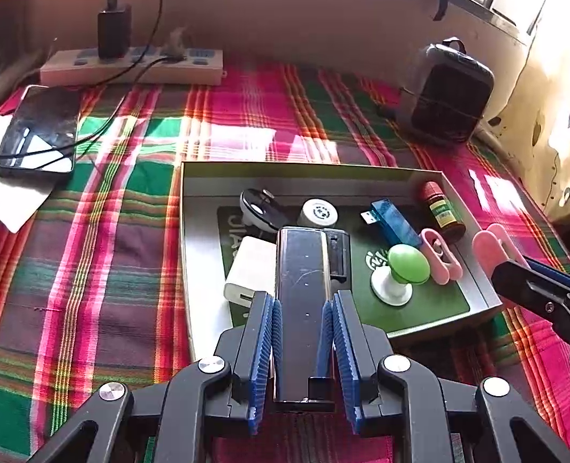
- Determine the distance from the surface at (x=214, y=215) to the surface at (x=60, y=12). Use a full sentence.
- The direct distance between the surface at (x=214, y=215) and the surface at (x=60, y=12) works out to 49.1 cm.
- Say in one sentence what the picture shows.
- The picture shows a gripper holding a black rectangular object in front of an open box of small items on a plaid cloth.
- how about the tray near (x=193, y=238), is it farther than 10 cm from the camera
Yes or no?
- yes
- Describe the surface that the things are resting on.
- They rest on a surface covered with a plaid cloth in pink, red, green and dark tones.
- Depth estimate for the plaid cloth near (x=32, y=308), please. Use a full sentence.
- Relative to the camera, the plaid cloth near (x=32, y=308) sits at a depth of 16.3 cm.
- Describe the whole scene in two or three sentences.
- A dark gripper holds an upright black rectangular object in front of a shallow box with a green bottom, which contains several small items, including a small brown bottle with a red cap and a blue object. The box sits on a colourful plaid cloth, with a power strip, cables and a phone-like device towards the back left. A dark rounded object stands at the back right, and part of another dark arm or gripper with a pink object near it shows at the right edge.
